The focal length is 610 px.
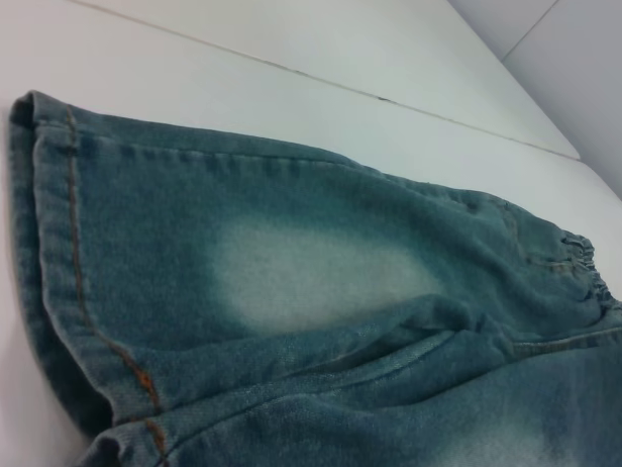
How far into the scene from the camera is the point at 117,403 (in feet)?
0.626

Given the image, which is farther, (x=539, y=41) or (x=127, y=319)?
(x=539, y=41)

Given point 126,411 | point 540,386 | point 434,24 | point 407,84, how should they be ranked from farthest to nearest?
point 434,24 > point 407,84 > point 540,386 > point 126,411

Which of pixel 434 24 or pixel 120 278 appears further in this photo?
pixel 434 24

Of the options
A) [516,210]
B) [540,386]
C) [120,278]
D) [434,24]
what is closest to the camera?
[120,278]

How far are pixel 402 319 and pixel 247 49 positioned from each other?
0.268 m

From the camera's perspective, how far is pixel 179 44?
1.374 feet

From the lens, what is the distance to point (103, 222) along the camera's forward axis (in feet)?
0.887

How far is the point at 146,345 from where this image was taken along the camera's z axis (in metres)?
0.241

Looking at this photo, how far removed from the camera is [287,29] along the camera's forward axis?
1.807ft

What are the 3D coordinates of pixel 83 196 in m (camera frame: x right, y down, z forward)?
(-0.101, -0.016, 0.272)

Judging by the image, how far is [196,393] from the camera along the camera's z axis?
211 millimetres

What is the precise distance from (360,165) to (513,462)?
0.209 m

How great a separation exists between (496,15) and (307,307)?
836 mm

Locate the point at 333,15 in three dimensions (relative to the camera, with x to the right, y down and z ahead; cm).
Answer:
(2.4, -23.0, 65.4)

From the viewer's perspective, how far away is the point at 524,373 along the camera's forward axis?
331mm

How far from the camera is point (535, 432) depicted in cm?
32.8

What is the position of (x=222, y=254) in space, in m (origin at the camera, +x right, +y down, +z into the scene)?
(-0.044, 0.010, 0.303)

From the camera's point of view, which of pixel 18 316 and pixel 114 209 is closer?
pixel 18 316

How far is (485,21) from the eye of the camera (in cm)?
100.7

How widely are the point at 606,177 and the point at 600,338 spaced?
1.723 feet

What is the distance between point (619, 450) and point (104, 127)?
359 millimetres

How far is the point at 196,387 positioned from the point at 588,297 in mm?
390
